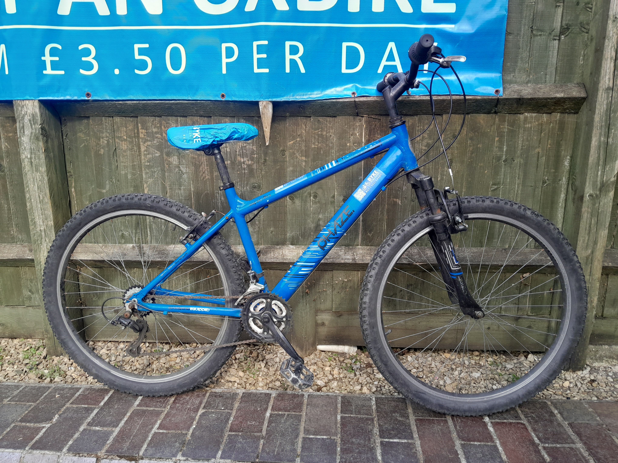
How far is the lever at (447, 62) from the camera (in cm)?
115.4
